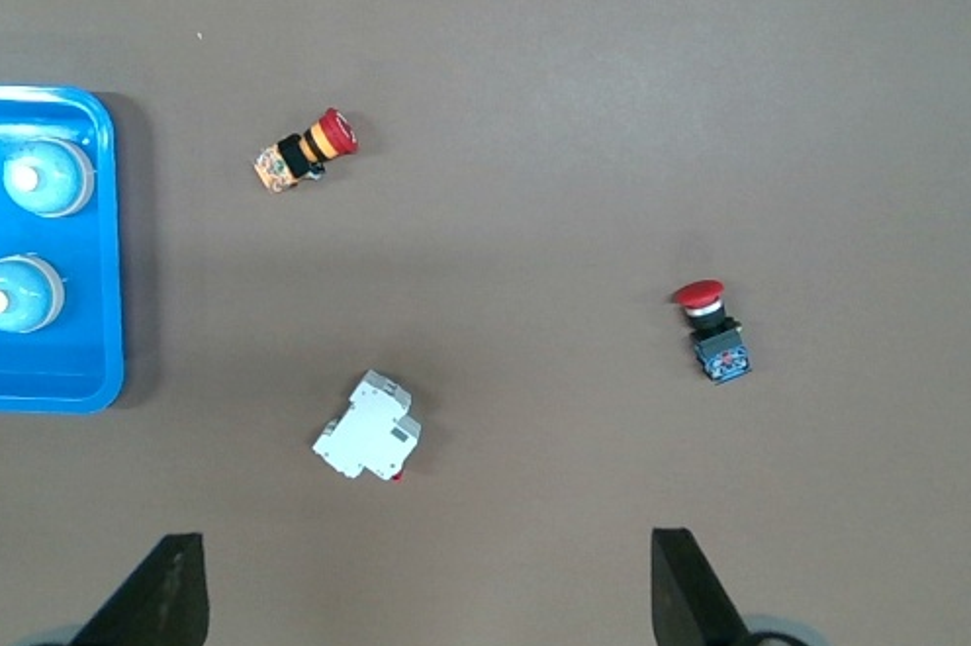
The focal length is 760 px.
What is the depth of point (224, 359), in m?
0.642
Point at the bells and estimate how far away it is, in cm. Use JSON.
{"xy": [12, 296], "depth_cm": 59.6}
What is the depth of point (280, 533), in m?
0.664
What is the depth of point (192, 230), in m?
0.627
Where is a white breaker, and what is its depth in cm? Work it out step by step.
Pixel: (369, 435)
Opposite edges: (344, 474), (407, 392)
Apparent size = sqrt((407 - 344)^2 + (474 - 392)^2) = 103 px
Real size: about 8.5 cm
Depth = focal length * real size / apparent size = 760 * 8.5 / 103 = 62.7 cm
